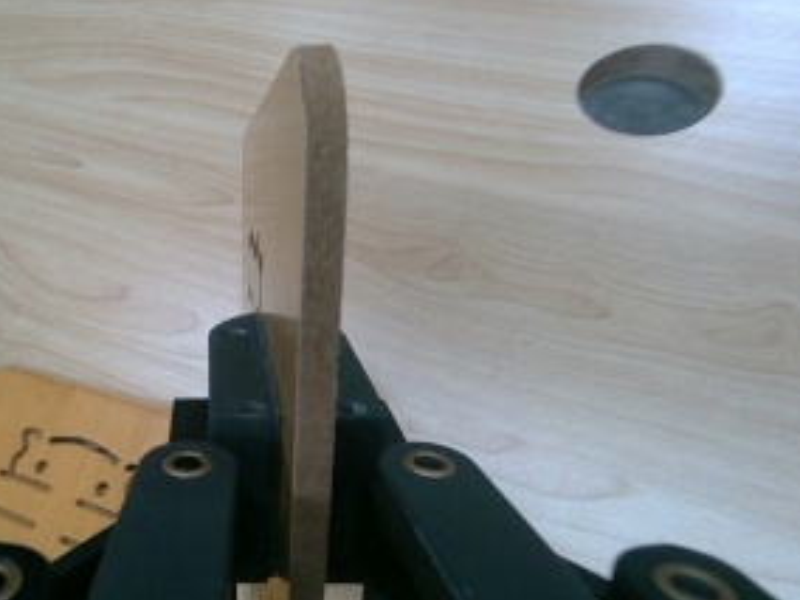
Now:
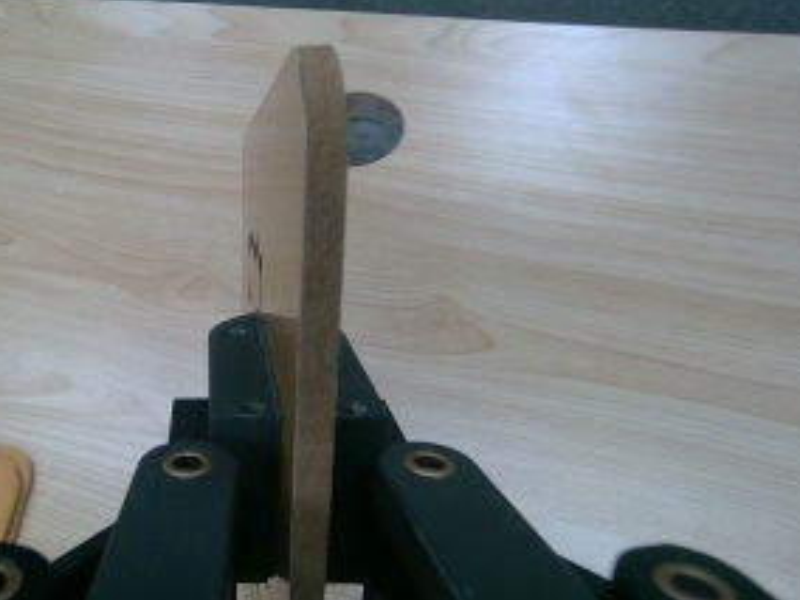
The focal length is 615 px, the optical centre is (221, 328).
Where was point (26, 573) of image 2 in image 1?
on the gripper
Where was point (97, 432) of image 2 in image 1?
hidden
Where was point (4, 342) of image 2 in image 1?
[224, 308]
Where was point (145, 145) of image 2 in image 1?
[381, 102]
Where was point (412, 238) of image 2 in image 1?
[732, 227]
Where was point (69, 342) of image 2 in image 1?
hidden
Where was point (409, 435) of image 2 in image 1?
[730, 469]
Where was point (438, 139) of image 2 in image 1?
[771, 104]
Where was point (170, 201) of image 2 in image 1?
[412, 167]
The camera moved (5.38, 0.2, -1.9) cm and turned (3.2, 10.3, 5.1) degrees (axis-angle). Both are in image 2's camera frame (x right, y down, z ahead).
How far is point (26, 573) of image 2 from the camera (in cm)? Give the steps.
In image 1: it moves with the camera, so can't triangulate
Depth by eye ≈ 5.8 cm
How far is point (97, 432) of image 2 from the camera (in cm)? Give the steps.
In image 1: hidden, so can't triangulate
Depth by eye ≈ 25.3 cm
